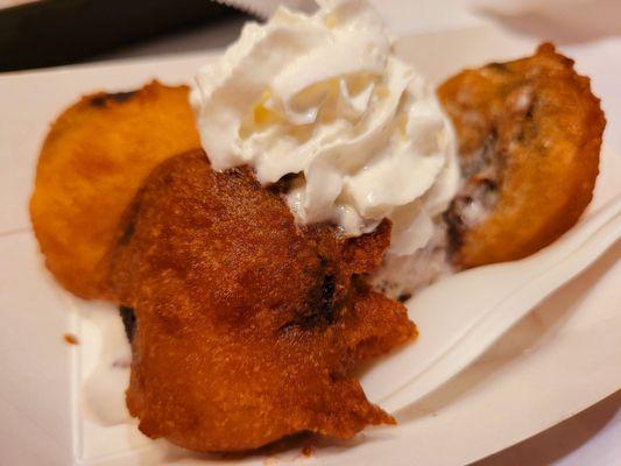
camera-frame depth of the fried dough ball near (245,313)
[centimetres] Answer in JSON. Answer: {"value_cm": 17.9}
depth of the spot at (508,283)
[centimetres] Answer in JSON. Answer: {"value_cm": 19.8}
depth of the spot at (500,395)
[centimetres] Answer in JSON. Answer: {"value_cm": 18.2}
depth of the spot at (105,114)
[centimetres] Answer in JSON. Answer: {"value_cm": 21.3}
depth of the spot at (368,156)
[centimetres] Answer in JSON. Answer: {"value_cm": 19.4}
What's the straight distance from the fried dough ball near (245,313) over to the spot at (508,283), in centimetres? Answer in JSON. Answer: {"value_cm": 5.7}
